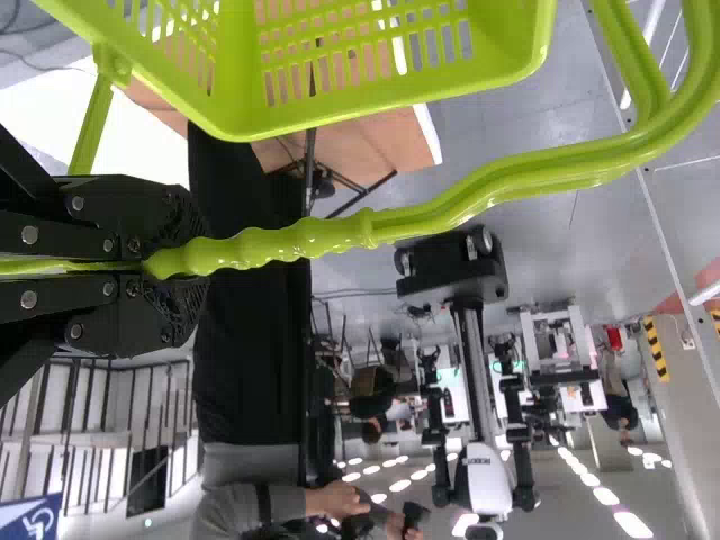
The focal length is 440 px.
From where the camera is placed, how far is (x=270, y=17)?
390mm

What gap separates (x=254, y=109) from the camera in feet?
1.283

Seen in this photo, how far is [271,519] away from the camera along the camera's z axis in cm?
112.7

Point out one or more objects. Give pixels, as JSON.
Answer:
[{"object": "green basket", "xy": [394, 100]}]

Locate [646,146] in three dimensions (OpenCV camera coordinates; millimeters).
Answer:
(96, -40, 147)

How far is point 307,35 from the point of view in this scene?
382 millimetres

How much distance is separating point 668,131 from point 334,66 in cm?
29.1

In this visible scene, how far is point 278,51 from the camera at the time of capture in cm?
39.3

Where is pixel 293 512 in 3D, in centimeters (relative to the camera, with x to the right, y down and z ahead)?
(-17.3, 64.5, 114.6)

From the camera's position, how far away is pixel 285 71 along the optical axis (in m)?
0.393

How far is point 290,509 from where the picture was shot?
45.16 inches

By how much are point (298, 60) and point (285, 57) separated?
0.013 meters

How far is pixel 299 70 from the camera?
1.282ft
